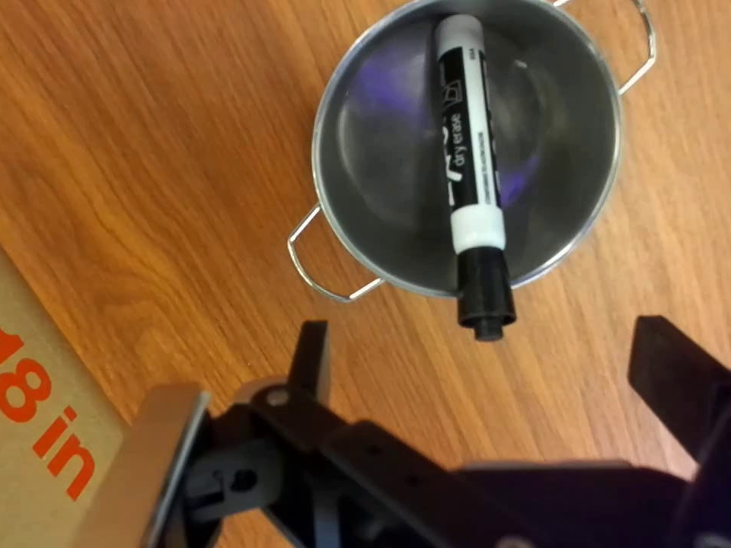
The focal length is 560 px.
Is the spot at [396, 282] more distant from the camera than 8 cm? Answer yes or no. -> yes
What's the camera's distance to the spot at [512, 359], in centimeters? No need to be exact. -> approximately 28 cm
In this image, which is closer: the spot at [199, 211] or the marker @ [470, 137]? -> the marker @ [470, 137]
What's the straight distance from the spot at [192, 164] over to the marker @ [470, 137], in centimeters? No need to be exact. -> approximately 13 cm
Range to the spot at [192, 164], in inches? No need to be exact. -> approximately 10 in
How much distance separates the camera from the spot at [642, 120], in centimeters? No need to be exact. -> approximately 24 cm
